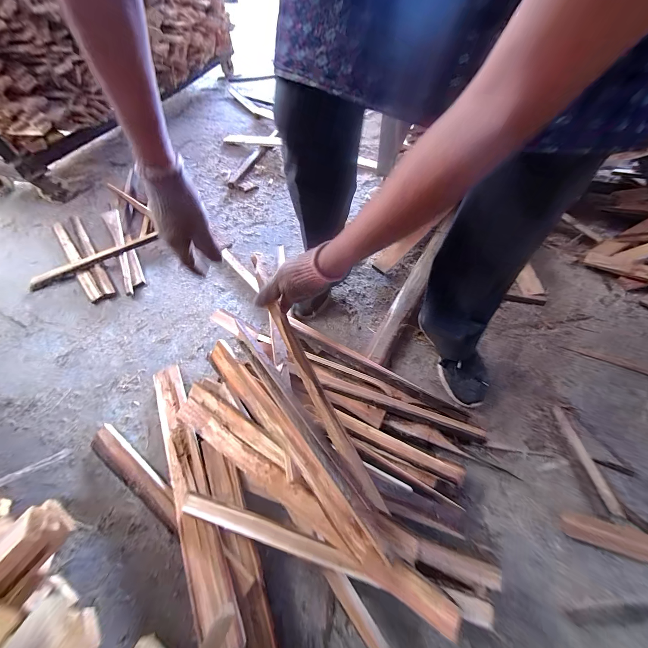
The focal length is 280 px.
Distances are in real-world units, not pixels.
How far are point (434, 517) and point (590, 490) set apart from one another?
325 mm

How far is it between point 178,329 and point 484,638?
3.051 feet

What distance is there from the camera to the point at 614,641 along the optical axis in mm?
429

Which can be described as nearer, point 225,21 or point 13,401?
point 13,401

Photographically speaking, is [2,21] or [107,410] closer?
[107,410]

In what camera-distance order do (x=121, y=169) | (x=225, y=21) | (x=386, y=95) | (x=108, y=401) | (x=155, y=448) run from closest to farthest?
1. (x=386, y=95)
2. (x=155, y=448)
3. (x=108, y=401)
4. (x=121, y=169)
5. (x=225, y=21)

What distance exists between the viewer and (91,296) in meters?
0.907

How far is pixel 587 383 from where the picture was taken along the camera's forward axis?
0.652 m

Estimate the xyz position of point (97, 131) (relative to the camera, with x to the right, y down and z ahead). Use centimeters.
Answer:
(-106.6, -90.5, 129.9)

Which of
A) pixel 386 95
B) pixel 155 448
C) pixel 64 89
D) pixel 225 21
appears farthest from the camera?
pixel 225 21

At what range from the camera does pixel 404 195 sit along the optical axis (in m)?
0.288

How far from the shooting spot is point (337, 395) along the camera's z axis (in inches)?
24.72

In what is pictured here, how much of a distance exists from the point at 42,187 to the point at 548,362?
1925mm

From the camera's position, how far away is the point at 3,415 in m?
0.717

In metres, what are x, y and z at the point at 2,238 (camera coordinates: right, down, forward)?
(-1.323, -0.354, 1.137)

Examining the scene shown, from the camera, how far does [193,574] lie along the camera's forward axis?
0.453m

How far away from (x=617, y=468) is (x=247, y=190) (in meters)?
1.422

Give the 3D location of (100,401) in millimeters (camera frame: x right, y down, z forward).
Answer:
(-583, 201, 719)

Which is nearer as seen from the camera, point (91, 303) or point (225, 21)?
point (91, 303)

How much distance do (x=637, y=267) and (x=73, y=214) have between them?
80.51 inches

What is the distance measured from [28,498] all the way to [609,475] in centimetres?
120.0

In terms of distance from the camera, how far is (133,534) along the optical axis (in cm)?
56.0

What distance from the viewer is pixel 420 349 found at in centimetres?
73.5
